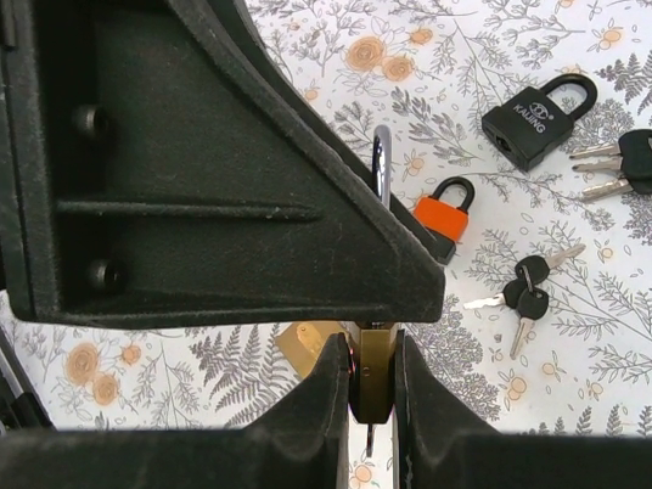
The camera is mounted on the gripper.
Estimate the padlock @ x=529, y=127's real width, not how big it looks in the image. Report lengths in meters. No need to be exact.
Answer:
0.05
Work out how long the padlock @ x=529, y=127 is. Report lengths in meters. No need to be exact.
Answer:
0.09
